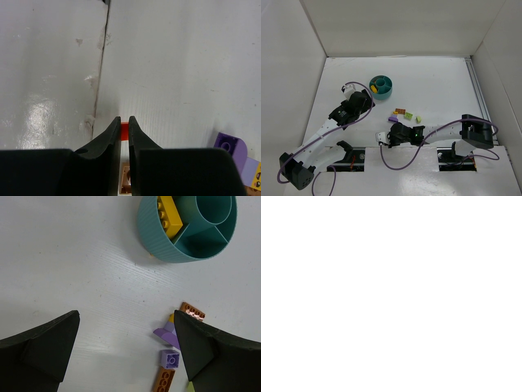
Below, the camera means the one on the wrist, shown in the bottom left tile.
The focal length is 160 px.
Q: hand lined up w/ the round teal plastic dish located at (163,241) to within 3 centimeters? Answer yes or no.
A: No
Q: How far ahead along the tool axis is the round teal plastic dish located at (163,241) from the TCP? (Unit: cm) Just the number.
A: 12.3
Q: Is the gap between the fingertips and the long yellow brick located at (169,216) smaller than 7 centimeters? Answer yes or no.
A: No
